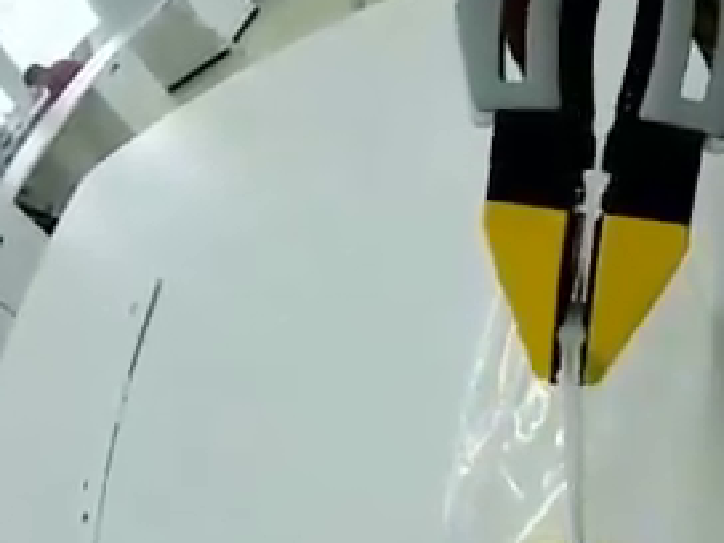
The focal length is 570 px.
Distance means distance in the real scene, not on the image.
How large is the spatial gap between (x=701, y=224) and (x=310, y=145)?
419mm

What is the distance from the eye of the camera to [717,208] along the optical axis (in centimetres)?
28.2

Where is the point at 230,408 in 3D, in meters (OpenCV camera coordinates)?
(-0.109, 0.103, 0.430)

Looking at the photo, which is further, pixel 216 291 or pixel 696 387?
pixel 216 291

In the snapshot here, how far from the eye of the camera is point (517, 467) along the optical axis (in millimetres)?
270

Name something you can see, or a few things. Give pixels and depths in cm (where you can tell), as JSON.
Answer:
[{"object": "clear plastic zip bag", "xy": [531, 459]}, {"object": "white table", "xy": [235, 443], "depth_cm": 40.6}]

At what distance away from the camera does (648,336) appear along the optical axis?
267 millimetres

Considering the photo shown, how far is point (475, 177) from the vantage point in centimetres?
41.7

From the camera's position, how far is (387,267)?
413mm

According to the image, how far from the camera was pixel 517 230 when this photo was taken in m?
0.146

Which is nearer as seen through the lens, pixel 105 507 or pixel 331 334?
pixel 331 334

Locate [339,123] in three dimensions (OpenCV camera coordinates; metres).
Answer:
(-0.030, -0.155, 0.592)

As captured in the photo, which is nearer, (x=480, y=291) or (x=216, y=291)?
(x=480, y=291)

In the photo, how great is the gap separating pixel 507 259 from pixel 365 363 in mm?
234

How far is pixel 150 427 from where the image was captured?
48.5 centimetres

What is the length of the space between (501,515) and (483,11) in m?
0.232

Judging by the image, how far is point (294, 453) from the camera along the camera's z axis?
1.199 ft

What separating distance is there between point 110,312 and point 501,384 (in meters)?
0.548
